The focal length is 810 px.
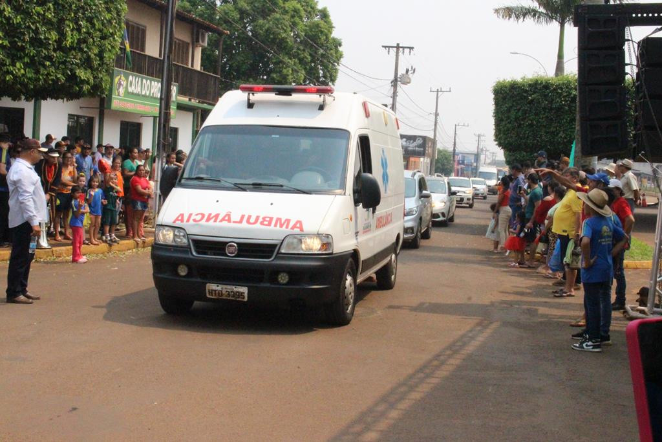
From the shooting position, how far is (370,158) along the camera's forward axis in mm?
9930

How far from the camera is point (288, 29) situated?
49906 mm

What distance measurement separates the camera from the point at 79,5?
16469mm

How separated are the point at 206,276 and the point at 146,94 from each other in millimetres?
19374

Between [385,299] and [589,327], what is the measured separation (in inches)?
131

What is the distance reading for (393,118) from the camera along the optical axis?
12320mm

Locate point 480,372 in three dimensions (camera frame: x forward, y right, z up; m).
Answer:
(7.14, 1.33, -1.34)

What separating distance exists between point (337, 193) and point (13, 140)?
1168cm

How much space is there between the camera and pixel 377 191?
9078 millimetres

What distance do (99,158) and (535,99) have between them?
23945 mm

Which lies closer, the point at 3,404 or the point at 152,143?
the point at 3,404

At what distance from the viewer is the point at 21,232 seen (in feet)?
30.0

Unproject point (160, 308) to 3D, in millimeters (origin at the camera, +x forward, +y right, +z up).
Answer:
(9344, -1974, -1011)

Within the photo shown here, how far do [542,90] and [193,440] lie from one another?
33406mm

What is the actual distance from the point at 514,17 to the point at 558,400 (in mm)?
35079

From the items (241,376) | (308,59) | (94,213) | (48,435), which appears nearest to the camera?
(48,435)

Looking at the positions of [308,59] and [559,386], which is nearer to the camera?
[559,386]

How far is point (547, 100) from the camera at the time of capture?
36.0 metres

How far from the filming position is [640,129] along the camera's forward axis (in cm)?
963

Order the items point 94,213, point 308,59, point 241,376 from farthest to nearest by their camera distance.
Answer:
point 308,59 → point 94,213 → point 241,376

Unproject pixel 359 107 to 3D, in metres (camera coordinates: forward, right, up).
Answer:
(9.74, 0.35, 1.37)

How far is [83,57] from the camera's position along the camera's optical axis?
55.8ft

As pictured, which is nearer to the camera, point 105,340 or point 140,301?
point 105,340
